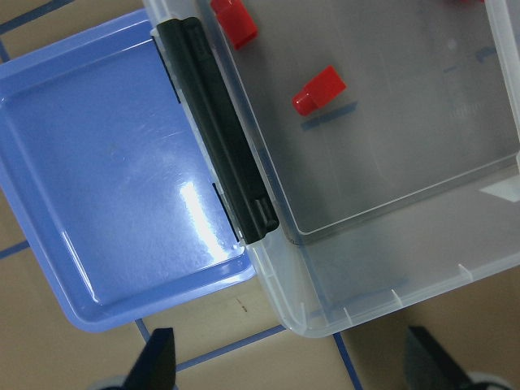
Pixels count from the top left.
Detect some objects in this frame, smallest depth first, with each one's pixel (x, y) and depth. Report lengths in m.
1. red plastic bottle: [235, 19]; 0.406 m
2. red plastic bottle: [322, 89]; 0.415 m
3. blue tray: [105, 175]; 0.467 m
4. clear plastic bin: [402, 191]; 0.476 m

